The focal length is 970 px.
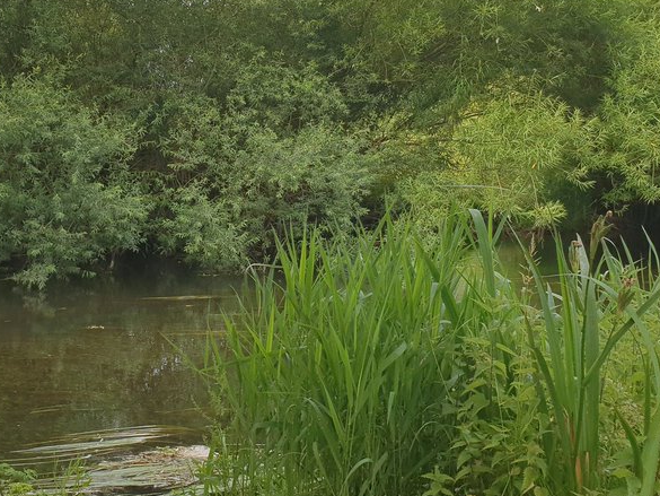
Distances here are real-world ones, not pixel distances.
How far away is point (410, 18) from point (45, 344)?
353 inches

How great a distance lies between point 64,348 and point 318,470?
288 inches

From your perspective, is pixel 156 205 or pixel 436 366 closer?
pixel 436 366

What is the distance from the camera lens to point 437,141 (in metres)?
17.1

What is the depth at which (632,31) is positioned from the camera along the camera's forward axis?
686 inches

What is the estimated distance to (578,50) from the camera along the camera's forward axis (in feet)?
57.4

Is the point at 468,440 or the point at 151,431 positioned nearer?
the point at 468,440

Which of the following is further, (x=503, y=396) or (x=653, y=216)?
(x=653, y=216)

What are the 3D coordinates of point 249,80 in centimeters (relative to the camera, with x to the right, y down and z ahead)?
(-132, -276, 1586)

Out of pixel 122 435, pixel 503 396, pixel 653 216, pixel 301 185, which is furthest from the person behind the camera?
pixel 653 216

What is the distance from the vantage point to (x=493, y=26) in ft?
54.9

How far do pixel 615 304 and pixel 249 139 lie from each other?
1195cm

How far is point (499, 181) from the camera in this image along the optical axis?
16161 mm

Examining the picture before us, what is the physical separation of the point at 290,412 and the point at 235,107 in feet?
41.6

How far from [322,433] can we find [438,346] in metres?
0.59

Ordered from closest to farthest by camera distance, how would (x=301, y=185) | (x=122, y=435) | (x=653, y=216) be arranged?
(x=122, y=435), (x=301, y=185), (x=653, y=216)

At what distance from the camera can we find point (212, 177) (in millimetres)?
16094

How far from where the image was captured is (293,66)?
1680 cm

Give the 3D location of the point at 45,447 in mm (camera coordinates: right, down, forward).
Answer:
(-2074, 1456, 7041)

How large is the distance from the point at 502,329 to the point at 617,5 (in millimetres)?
15273

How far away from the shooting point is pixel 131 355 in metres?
10.3

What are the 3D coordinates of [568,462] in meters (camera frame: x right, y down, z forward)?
(0.73, 0.66, 3.21)

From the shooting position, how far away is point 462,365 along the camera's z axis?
140 inches
